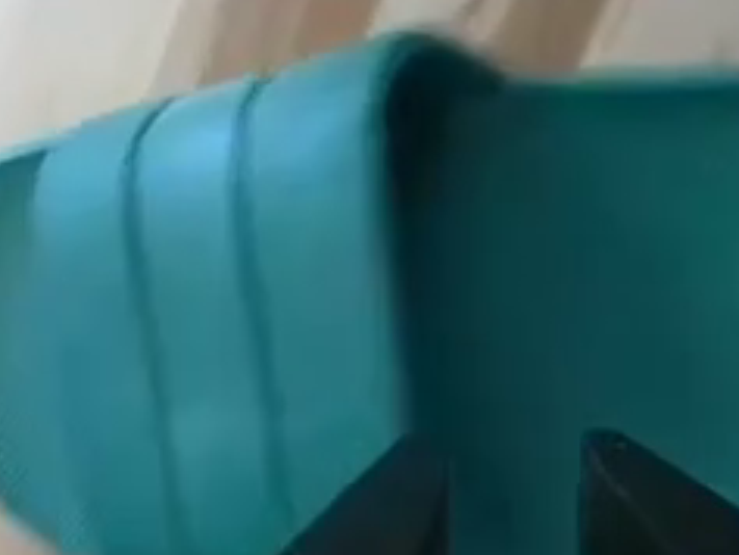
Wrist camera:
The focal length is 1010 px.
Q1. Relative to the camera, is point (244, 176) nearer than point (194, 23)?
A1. yep

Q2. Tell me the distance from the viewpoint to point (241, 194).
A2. 16.5 cm

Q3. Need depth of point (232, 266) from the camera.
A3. 16.7 cm

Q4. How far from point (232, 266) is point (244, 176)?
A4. 1.5 cm

